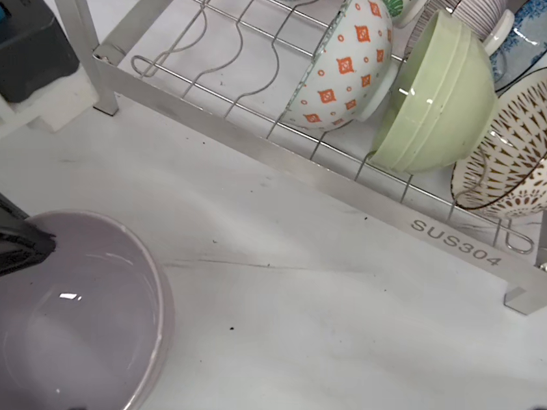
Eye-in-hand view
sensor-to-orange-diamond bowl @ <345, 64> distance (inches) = 11
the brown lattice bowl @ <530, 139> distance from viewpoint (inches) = 13
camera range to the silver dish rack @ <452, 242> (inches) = 12
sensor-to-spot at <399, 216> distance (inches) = 12
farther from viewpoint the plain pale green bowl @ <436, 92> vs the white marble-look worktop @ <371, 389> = white marble-look worktop
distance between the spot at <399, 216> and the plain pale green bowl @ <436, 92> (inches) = 3
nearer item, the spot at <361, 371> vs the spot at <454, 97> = spot at <454, 97>
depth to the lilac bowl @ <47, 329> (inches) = 11
